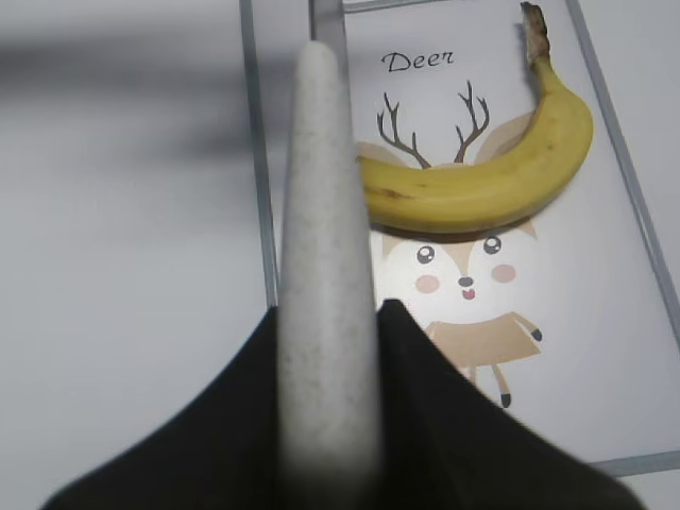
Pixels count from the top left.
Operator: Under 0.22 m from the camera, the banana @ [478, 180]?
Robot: no
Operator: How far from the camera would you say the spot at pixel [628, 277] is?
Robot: 0.291 m
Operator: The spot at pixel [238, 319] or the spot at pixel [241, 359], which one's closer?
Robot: the spot at pixel [241, 359]
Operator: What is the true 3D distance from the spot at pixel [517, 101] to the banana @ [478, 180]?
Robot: 0.078 m
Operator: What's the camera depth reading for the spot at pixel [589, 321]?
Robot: 0.285 m
